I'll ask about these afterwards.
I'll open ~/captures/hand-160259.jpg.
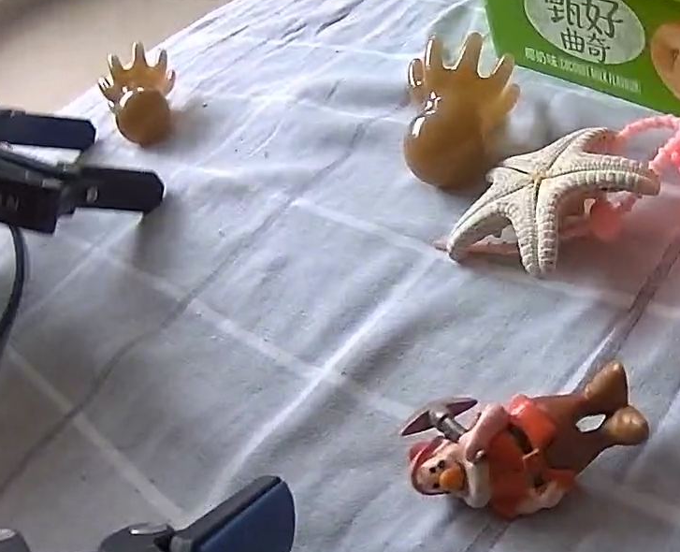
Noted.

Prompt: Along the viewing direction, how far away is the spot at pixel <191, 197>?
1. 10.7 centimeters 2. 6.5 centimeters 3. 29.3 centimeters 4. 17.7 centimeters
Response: 3. 29.3 centimeters

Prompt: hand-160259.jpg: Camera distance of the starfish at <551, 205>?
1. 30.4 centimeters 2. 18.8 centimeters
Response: 2. 18.8 centimeters

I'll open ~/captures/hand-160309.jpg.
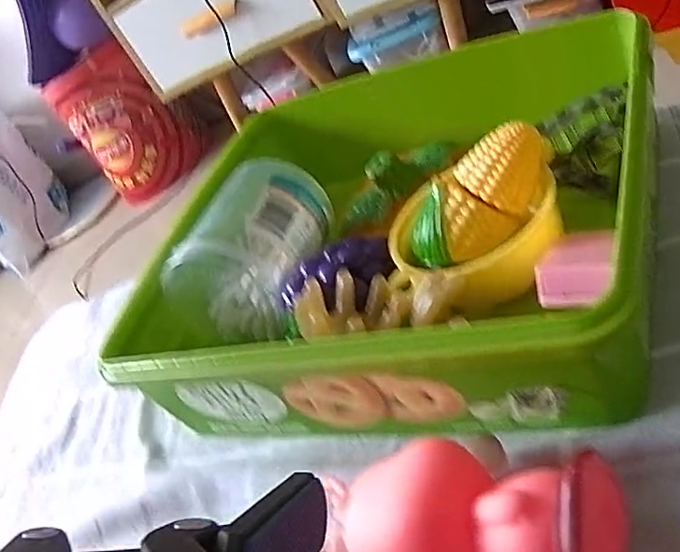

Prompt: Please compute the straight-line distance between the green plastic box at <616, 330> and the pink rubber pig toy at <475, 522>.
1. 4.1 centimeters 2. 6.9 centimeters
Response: 2. 6.9 centimeters

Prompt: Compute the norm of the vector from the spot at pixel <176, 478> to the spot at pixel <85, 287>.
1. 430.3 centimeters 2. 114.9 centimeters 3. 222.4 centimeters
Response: 2. 114.9 centimeters

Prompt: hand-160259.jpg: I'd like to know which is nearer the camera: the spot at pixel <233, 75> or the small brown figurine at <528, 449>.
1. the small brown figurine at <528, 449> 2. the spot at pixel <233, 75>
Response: 1. the small brown figurine at <528, 449>

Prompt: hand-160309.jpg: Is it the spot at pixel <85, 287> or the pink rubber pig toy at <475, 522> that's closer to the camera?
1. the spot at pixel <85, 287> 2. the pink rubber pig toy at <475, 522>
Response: 2. the pink rubber pig toy at <475, 522>

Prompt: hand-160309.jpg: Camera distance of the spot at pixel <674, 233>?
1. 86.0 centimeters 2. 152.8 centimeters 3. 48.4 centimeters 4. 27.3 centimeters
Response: 4. 27.3 centimeters

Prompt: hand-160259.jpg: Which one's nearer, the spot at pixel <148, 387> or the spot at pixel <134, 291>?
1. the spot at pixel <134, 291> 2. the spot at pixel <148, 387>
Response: 2. the spot at pixel <148, 387>

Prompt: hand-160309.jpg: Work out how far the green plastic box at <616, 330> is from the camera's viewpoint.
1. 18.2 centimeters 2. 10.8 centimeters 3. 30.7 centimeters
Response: 1. 18.2 centimeters

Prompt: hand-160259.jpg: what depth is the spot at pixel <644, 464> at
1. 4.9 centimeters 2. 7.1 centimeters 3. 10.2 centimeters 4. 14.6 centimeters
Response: 4. 14.6 centimeters

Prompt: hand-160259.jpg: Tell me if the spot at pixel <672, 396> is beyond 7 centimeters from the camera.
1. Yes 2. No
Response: 1. Yes

